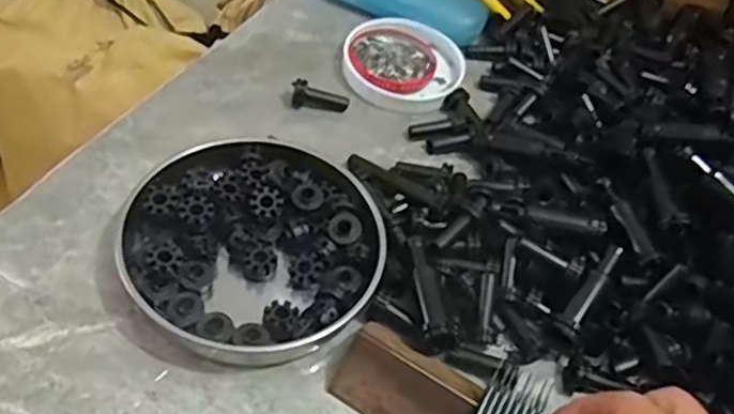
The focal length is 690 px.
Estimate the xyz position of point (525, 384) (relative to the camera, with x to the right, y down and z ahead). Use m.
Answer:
(0.078, 0.087, 0.339)

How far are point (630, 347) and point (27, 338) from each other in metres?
0.315

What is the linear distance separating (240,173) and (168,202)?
0.153 feet

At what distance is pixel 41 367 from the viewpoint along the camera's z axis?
1.111 ft

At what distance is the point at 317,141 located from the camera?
0.460 m

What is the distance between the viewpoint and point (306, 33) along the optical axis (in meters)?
0.534

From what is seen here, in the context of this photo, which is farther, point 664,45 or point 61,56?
point 61,56

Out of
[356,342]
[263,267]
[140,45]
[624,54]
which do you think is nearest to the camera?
[356,342]

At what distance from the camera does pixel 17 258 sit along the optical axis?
0.374 meters

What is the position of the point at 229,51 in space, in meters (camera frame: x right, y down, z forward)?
(-0.101, -0.114, 0.512)

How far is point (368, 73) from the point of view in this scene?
1.649ft

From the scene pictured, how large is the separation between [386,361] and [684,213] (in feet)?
0.657

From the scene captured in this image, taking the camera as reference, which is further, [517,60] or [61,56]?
[61,56]

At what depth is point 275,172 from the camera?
401 millimetres

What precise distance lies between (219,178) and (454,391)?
18.1cm

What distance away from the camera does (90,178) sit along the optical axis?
41.5 centimetres

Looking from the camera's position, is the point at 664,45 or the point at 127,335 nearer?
the point at 127,335

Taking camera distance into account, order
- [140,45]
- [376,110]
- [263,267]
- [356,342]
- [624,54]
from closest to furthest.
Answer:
[356,342]
[263,267]
[376,110]
[624,54]
[140,45]

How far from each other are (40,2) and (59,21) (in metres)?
0.028

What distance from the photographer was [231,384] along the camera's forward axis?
0.349 metres

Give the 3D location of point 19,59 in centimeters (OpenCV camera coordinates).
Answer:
(-40.5, -17.2, 81.3)

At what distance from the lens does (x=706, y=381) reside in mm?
369

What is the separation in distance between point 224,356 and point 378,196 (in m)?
0.140
